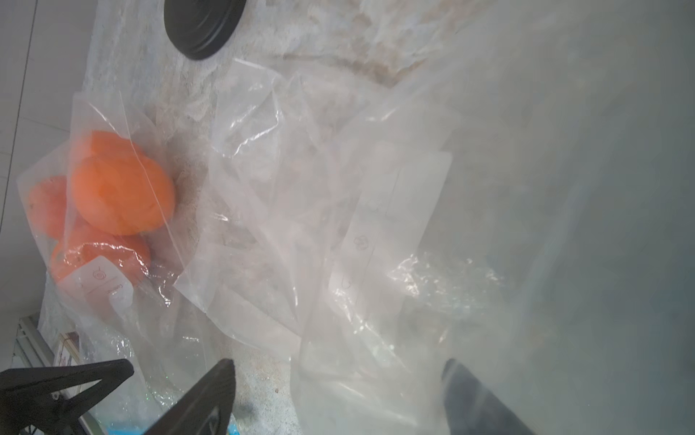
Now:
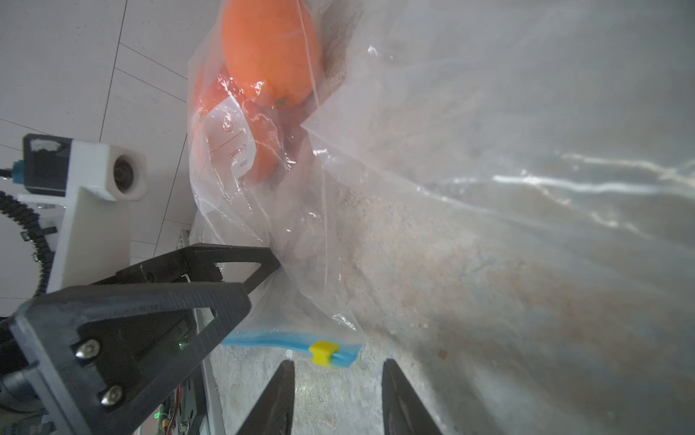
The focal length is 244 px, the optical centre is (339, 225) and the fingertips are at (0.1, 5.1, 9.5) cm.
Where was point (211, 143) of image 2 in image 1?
[85, 288]
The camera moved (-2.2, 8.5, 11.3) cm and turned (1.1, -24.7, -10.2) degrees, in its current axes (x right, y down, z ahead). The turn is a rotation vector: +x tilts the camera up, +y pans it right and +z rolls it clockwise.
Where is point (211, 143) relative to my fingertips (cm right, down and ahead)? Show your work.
In image 1: (85, 288)
Lens distortion: small, but non-square pixels can throw off triangulation
Estimated depth ≈ 19.7 cm
Right of the camera ≈ -10.4 cm
Down from the camera ≈ -6.2 cm
From the fingertips = (right, down, depth) − fingertips = (-10.4, -6.2, 19.7) − (0.1, 5.1, 9.5) = (-10.5, -11.3, 10.2) cm
Is that point where the fingertips would close? no
